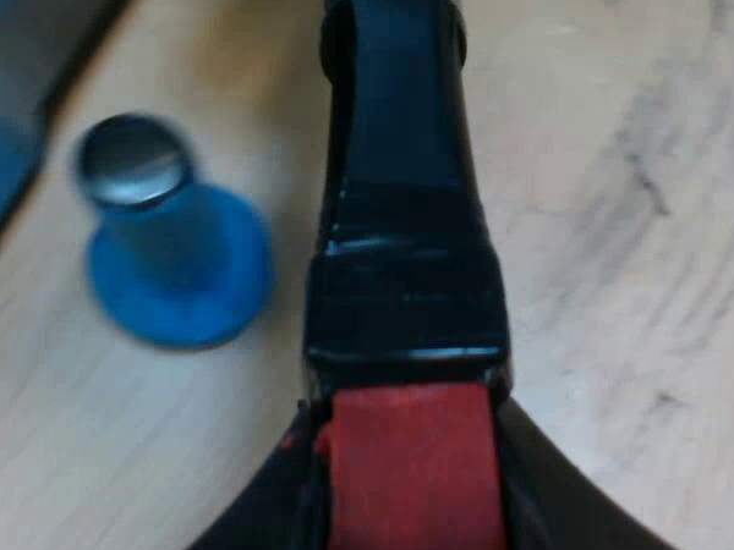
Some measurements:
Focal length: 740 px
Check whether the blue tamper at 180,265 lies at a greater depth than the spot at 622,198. no
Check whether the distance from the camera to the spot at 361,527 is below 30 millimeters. no
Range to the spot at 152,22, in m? The depth is 0.247 meters.
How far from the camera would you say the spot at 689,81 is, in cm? Approximately 25.8 centimeters.
